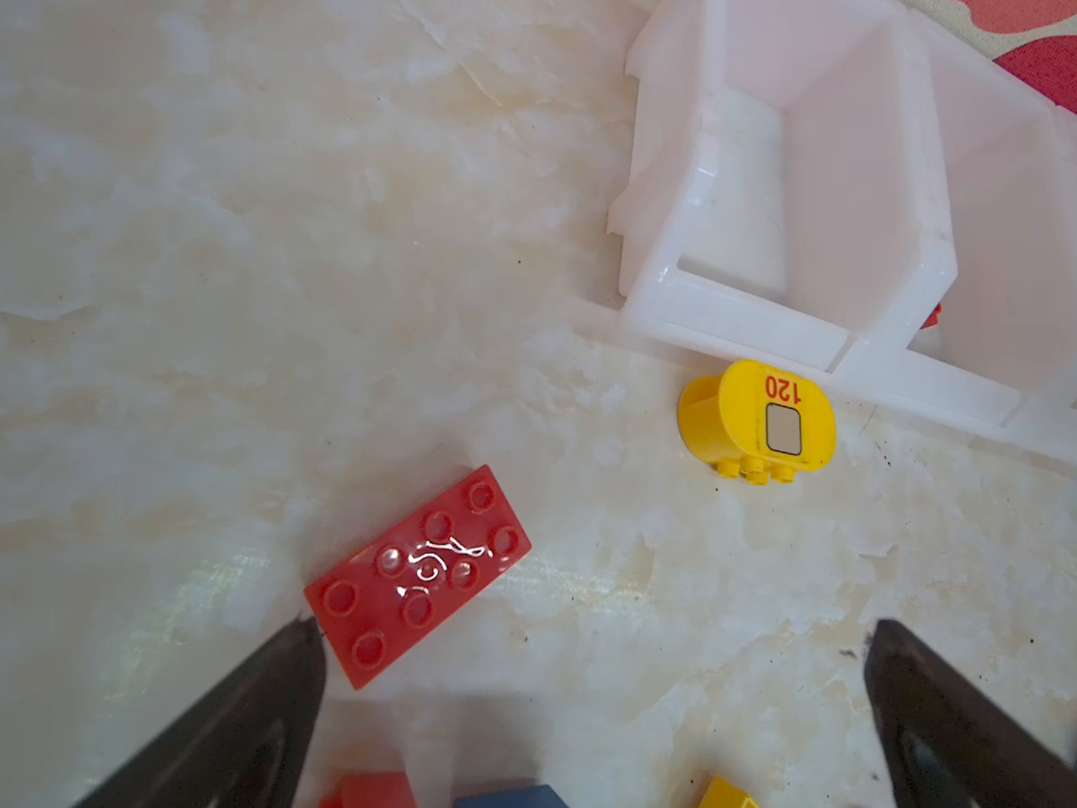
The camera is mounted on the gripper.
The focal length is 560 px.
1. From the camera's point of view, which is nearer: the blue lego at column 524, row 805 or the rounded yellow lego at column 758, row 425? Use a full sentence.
Of the blue lego at column 524, row 805 and the rounded yellow lego at column 758, row 425, the shallower in depth is the blue lego.
